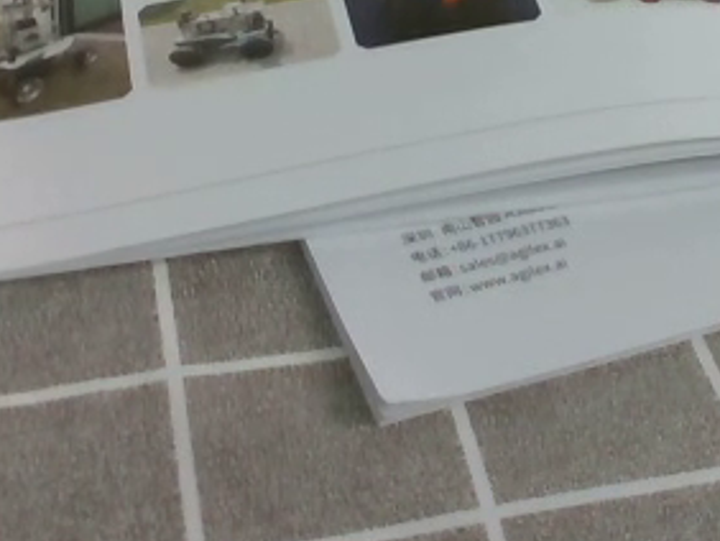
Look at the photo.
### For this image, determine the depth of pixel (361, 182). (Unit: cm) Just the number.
31.6

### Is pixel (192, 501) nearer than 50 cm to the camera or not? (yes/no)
yes

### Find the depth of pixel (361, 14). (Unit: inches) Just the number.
13.7

